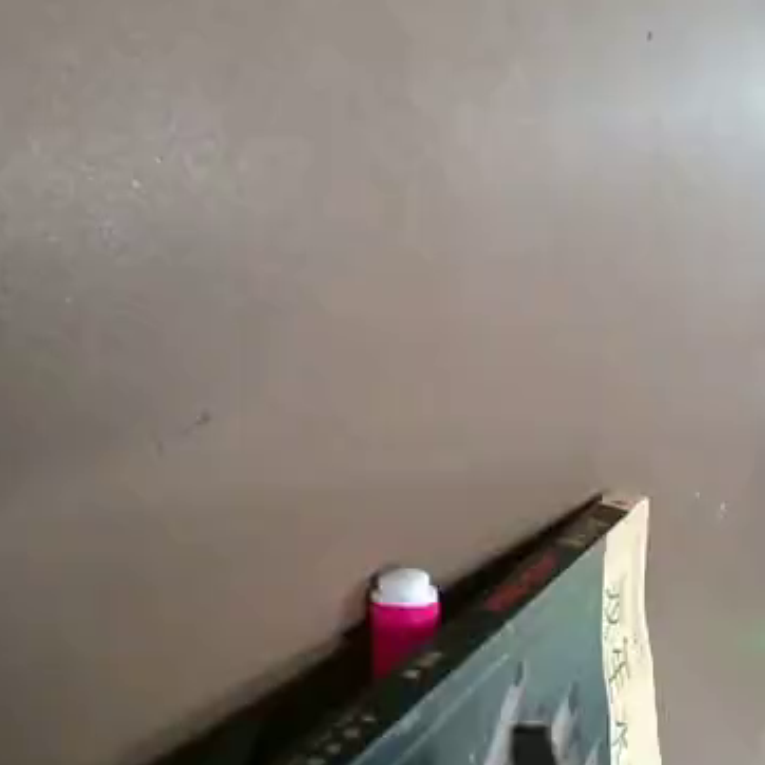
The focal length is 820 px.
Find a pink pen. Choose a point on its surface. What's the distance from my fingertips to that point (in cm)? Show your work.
Where the fingertips would meet: at (393, 761), depth ≈ 15.6 cm
Pink pen: at (402, 601), depth ≈ 18.4 cm
Forward = object depth − fingertip depth = 18.4 − 15.6 = 2.8 cm
Right of the fingertips ≈ 0.1 cm
Down from the fingertips ≈ -2.7 cm
Distance = √(forward² + right² + down²) = √(2.8² + 0.1² + (-2.7)²) = 3.9 cm
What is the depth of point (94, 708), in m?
0.130
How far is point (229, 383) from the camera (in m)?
0.149
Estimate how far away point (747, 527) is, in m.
0.457
